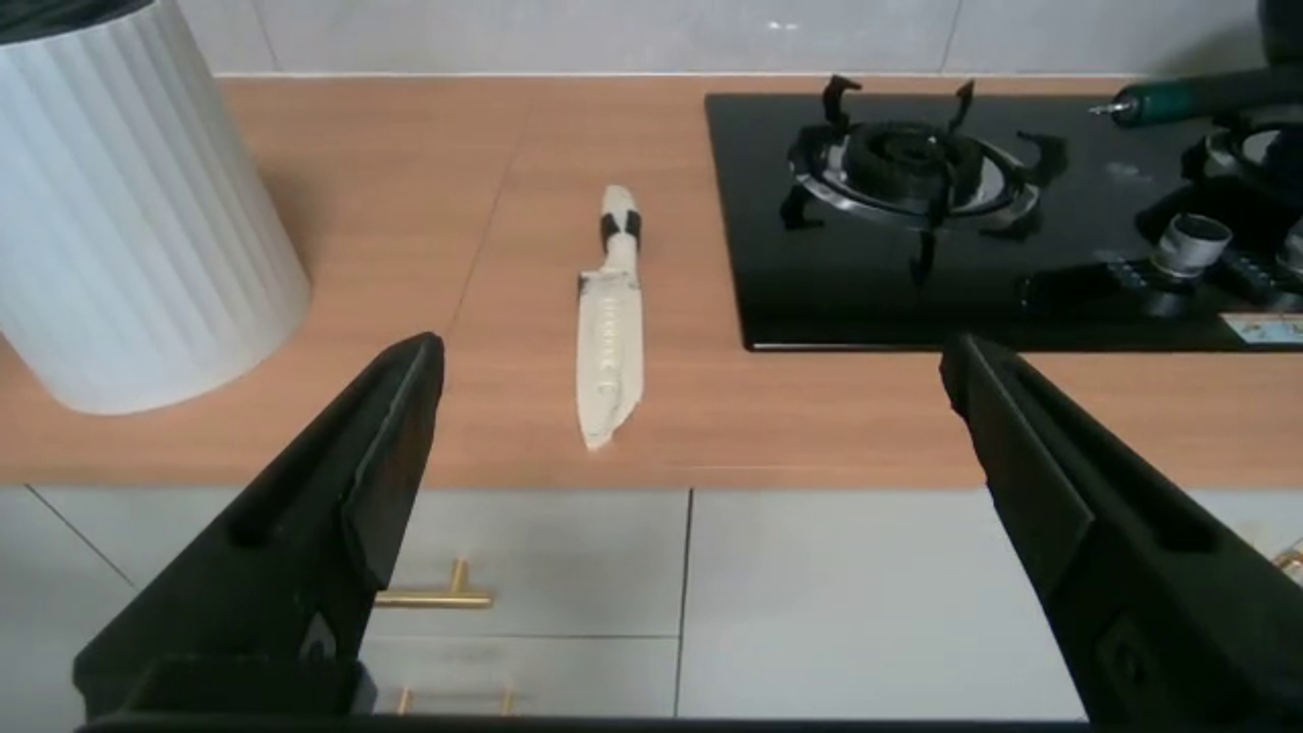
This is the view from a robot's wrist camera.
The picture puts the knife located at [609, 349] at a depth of 41.6 centimeters.
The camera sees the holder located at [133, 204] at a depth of 33.3 centimeters.
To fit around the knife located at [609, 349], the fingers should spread 4.1 centimeters.
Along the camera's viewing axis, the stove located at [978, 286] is 49.0 centimeters out.
